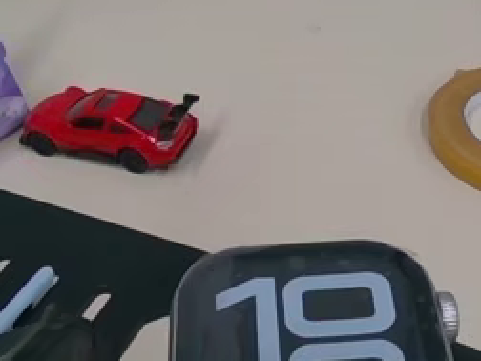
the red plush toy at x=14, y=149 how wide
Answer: I can't answer that: there isn't a red plush toy in the photo.
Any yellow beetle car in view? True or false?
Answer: False.
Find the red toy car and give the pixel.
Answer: x=107, y=125
